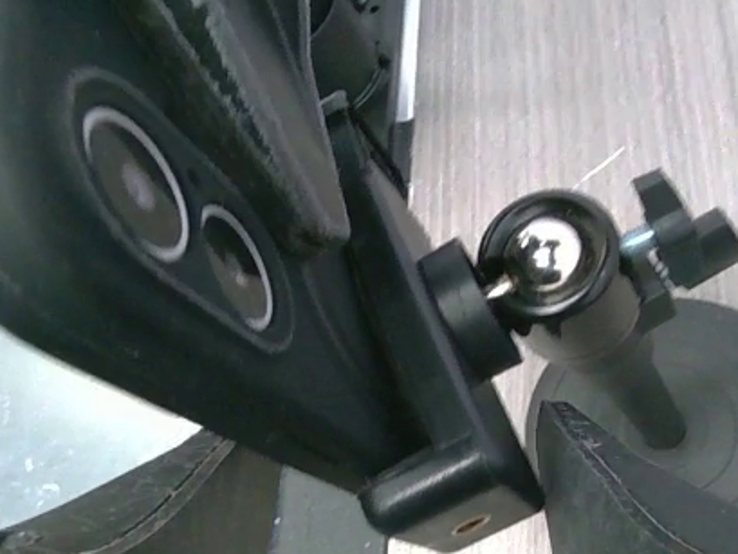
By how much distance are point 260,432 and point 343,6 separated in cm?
31.9

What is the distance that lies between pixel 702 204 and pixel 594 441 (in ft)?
0.746

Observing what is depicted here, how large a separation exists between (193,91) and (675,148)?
11.21 inches

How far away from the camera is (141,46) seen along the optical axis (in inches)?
3.29

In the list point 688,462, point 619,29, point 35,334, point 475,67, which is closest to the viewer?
point 35,334

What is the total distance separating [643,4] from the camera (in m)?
0.361

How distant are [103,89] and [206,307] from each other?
2.3 centimetres

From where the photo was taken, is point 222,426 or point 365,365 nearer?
point 222,426

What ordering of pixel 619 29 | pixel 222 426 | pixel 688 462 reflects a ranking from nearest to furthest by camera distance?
pixel 222 426
pixel 688 462
pixel 619 29

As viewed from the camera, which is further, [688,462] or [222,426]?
[688,462]

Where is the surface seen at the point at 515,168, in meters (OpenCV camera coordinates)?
(0.073, -0.054, 0.353)

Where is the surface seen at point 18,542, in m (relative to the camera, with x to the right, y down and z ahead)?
(-0.036, 0.027, 0.073)

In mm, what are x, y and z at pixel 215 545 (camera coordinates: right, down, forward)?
(-22, 39, 101)

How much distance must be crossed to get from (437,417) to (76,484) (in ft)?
1.125

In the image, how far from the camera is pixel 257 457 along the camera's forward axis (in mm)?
126

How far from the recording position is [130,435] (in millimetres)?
389

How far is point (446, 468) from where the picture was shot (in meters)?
0.106

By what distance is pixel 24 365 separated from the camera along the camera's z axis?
0.453 meters

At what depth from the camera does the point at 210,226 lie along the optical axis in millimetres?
82

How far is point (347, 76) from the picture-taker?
1.255 ft

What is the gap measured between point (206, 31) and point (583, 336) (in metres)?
0.085

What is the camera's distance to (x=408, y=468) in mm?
108

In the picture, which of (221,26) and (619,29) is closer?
(221,26)
